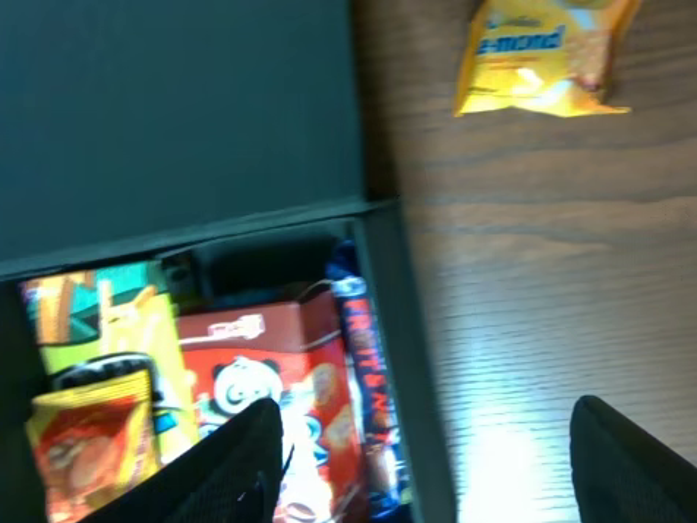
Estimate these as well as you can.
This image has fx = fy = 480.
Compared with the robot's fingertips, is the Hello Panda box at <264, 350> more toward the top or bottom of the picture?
top
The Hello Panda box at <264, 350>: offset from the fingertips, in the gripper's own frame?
6.9cm to the left, 5.1cm down, 10.0cm forward
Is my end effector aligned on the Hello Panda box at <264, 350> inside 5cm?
no
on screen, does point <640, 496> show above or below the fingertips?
below
